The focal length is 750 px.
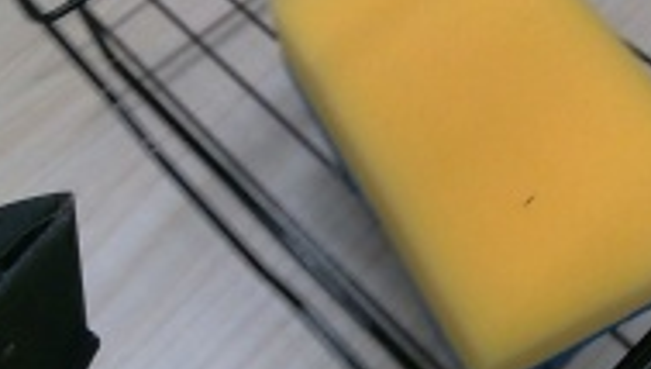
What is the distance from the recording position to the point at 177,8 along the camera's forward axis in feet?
0.93

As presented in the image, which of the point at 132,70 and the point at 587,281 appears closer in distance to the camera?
the point at 587,281

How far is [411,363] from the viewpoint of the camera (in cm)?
21.0

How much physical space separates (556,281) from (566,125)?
0.04m

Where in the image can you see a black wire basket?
[142, 46]

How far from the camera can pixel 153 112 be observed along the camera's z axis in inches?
10.30

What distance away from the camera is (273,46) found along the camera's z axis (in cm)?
26.9

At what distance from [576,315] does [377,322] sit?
8.1cm

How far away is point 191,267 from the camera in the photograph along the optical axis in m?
0.23

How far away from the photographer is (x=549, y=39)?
0.585 ft

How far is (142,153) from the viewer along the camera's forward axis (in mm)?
254

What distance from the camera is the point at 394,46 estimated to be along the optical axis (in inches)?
7.18

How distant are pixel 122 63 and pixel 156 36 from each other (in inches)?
0.67

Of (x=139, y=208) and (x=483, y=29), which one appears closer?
(x=483, y=29)

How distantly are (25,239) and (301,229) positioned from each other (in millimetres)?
155

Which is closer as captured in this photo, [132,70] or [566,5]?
[566,5]

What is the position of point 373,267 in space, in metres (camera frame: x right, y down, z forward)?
(0.015, 0.025, 0.227)

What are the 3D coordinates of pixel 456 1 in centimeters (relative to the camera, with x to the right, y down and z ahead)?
(3.3, -4.6, 18.7)
